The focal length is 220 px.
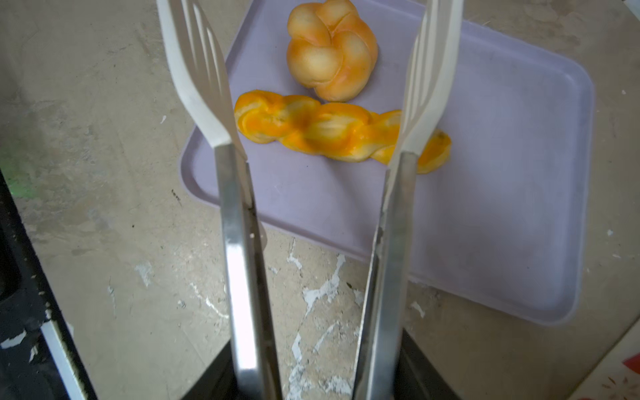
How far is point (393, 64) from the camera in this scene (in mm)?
245

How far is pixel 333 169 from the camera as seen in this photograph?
22.1 centimetres

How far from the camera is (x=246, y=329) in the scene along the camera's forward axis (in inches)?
2.48

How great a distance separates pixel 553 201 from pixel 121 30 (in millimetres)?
479

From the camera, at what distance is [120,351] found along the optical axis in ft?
0.608

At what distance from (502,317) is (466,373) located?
0.194 ft

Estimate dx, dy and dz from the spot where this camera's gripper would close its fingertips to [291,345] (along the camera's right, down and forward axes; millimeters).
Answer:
(-24, 67, 99)

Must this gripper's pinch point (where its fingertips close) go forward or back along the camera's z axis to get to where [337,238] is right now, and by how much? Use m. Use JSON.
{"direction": "forward", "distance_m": 0.114}

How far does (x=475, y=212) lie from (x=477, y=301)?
0.254 feet

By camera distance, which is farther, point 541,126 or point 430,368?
point 541,126

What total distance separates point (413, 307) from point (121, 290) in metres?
0.259

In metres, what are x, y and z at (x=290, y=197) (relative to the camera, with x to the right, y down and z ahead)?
(-0.026, -0.002, 0.214)

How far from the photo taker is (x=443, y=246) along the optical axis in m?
0.215

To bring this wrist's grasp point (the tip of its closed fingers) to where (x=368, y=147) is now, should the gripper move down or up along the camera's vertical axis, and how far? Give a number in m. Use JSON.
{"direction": "up", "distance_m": 0.094}

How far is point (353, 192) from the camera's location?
0.218 m

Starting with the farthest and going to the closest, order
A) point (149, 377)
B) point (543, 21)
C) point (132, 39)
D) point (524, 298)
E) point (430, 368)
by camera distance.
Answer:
point (543, 21) > point (132, 39) > point (524, 298) > point (149, 377) > point (430, 368)

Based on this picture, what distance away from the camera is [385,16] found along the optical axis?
10.03 inches

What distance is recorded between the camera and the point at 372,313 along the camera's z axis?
66 millimetres

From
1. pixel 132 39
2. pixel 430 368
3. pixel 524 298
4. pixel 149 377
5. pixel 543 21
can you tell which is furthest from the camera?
pixel 543 21

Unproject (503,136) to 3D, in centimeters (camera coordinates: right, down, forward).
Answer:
(19.8, -6.2, 23.9)

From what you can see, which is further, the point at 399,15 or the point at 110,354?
the point at 399,15

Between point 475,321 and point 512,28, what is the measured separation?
31.6cm

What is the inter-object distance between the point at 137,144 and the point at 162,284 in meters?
0.126

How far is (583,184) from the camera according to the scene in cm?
22.5

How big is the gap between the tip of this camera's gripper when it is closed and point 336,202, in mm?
131

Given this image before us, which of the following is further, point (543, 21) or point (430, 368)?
point (543, 21)

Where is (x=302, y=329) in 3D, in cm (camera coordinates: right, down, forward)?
(-1.4, 10.7, 19.7)
